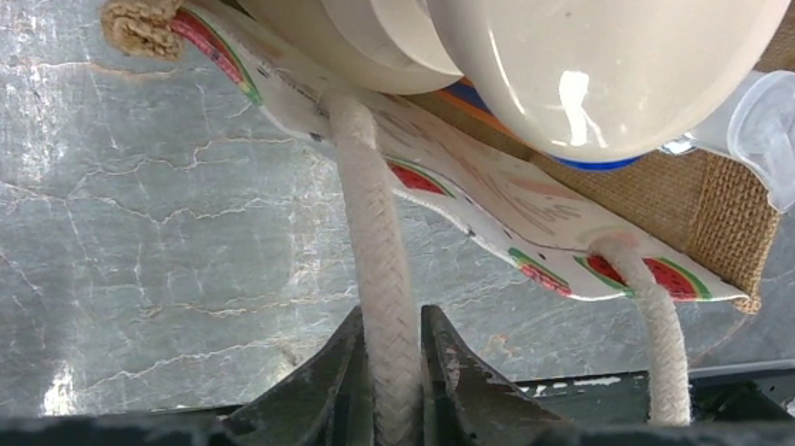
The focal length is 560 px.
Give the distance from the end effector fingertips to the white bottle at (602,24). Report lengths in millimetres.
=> 102mm
